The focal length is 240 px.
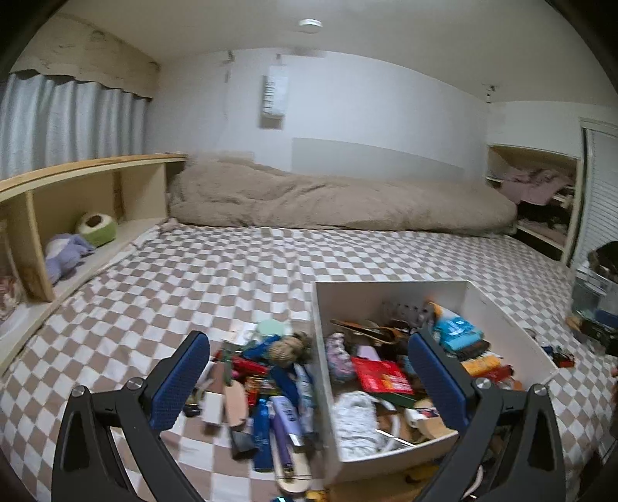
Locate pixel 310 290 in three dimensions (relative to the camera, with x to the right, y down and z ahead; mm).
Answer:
(9, 60, 557)

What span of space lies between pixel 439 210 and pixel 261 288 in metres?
0.931

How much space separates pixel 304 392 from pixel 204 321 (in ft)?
0.854

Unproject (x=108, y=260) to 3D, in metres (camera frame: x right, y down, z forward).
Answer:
(-0.574, -0.012, 0.510)

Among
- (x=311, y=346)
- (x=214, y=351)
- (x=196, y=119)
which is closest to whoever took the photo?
(x=311, y=346)

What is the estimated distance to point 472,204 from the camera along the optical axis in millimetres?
1043

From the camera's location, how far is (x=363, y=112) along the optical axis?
1.105 meters

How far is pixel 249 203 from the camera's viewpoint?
0.947m

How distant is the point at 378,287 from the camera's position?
1.203 ft

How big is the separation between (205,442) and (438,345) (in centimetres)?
26.7

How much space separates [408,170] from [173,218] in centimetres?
128.9

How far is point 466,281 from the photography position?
1.239 ft

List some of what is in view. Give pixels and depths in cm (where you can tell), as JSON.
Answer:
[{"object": "white open box", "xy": [390, 297], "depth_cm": 37.6}, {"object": "rope ball", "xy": [288, 348]}, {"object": "wooden shelf", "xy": [77, 201]}, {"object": "beige duvet", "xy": [328, 201], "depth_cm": 102.4}, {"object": "purple tube", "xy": [284, 421], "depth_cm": 22.8}]

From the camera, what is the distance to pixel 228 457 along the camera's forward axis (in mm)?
188

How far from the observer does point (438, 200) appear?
102.0 centimetres

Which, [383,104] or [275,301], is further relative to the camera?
[383,104]

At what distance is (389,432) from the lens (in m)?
0.185

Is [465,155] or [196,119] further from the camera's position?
[465,155]
